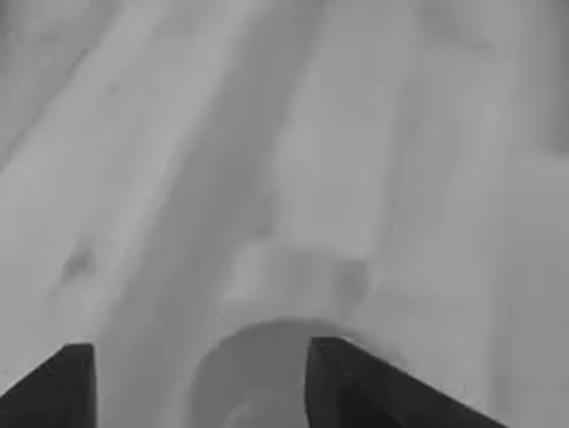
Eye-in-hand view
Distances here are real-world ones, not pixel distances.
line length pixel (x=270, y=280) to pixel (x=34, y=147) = 13 cm
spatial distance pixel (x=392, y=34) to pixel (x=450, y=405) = 35 cm
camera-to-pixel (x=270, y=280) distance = 29 cm
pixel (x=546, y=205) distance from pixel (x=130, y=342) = 17 cm
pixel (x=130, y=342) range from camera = 26 cm
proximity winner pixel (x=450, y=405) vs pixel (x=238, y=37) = Pixel (x=450, y=405)
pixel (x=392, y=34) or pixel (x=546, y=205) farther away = Pixel (x=392, y=34)
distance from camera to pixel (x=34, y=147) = 34 cm
